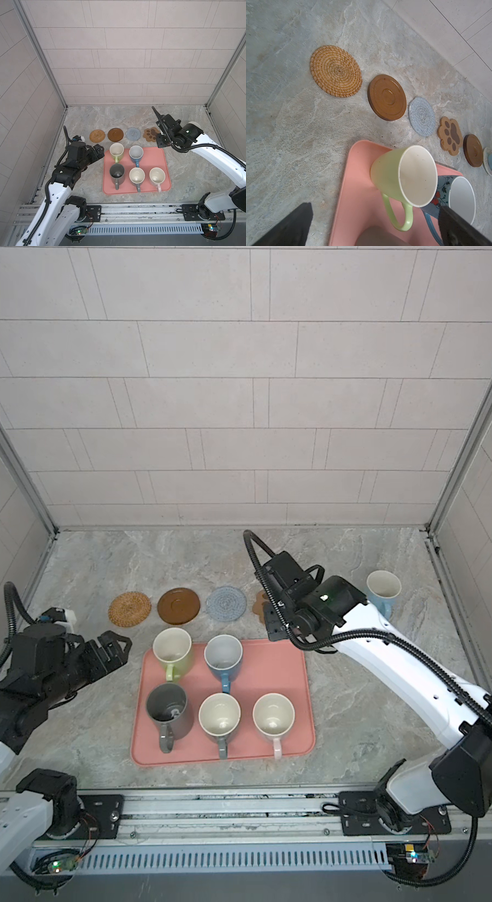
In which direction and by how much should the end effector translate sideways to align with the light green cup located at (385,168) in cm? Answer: 1.7 centimeters to the right
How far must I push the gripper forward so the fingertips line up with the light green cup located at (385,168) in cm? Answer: around 11.2 centimeters
